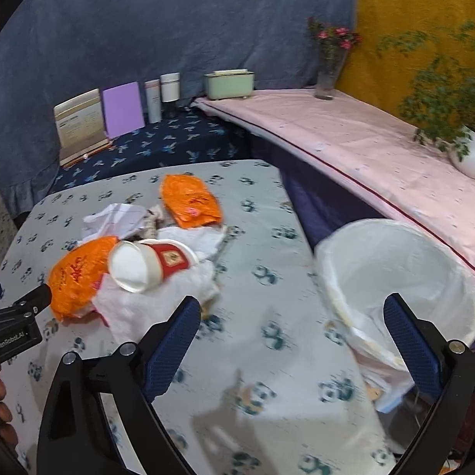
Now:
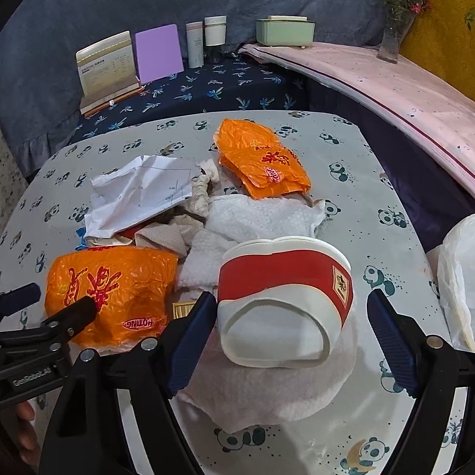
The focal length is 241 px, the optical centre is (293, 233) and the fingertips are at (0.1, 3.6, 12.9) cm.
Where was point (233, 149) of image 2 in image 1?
[171, 196]
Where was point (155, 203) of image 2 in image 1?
[122, 233]
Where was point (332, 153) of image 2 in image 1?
[245, 192]
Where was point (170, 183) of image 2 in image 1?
[130, 220]
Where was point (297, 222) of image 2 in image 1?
[206, 240]
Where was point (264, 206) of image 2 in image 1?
[189, 232]
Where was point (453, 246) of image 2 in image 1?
[326, 245]
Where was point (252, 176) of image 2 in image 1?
[181, 213]
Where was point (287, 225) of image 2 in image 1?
[199, 242]
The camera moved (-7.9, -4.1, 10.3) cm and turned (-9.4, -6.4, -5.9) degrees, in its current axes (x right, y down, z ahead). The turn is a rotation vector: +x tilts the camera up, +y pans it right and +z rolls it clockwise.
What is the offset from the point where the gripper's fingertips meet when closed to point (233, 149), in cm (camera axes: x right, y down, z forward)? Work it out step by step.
Match in image 1: (171, 196)
Lens distortion: too large to triangulate
Depth ≈ 23.5 cm
Right of the camera ≈ -6.3 cm
Down from the camera ≈ -8.8 cm
From the fingertips = (right, down, depth) - fingertips = (-6.3, -8.8, 23.5) - (0.1, 3.6, 12.9) = (-6.4, -12.4, 10.6) cm
Between the fingers? no
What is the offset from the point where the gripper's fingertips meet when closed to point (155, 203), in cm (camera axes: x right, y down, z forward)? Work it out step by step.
Match in image 1: (122, 233)
Lens distortion: too large to triangulate
Depth ≈ 16.6 cm
Right of the camera ≈ -10.9 cm
Down from the camera ≈ -2.4 cm
From the fingertips = (right, down, depth) - fingertips = (-10.9, -2.4, 16.6) - (0.1, 3.6, 12.9) = (-11.0, -6.0, 3.7) cm
Between the fingers? no
